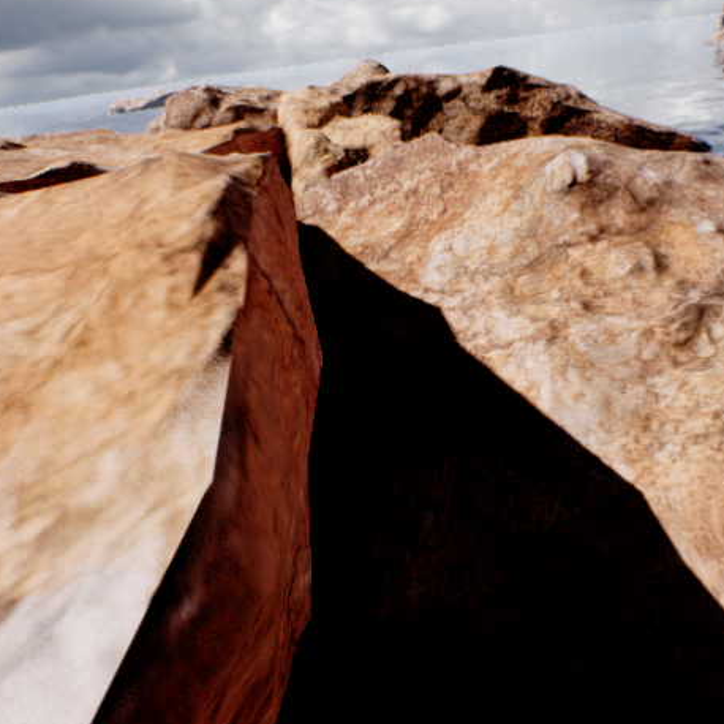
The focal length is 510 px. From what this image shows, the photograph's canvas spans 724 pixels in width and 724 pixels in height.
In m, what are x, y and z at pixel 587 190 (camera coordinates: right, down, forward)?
(8.35, -6.39, 17.87)

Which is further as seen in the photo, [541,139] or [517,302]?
[541,139]

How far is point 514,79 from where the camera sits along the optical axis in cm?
4566

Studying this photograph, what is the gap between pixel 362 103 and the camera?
47.6 metres

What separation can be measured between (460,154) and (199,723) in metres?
24.7

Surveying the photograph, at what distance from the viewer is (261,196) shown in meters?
7.83

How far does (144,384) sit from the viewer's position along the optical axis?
14.3 ft

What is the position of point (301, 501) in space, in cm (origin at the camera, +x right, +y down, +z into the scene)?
(-69, 159, 603)

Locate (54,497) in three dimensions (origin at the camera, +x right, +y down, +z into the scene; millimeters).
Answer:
(-2108, 914, 3698)

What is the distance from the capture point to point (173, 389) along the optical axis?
13.8 feet

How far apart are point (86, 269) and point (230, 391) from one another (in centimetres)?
304

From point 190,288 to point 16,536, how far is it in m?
2.63

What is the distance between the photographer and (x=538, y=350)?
15.0 meters

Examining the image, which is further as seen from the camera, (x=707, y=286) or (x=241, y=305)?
(x=707, y=286)

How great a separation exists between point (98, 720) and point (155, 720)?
1.30ft

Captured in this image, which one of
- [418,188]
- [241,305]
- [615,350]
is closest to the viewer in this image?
[241,305]

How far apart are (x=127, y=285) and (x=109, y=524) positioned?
286 centimetres

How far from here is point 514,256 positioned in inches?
747

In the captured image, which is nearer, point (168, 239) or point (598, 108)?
point (168, 239)

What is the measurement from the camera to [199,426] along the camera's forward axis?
3.81 m

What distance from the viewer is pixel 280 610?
182 inches

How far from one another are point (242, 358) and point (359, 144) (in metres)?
35.0

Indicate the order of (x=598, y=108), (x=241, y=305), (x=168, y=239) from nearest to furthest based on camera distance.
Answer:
(x=241, y=305) → (x=168, y=239) → (x=598, y=108)
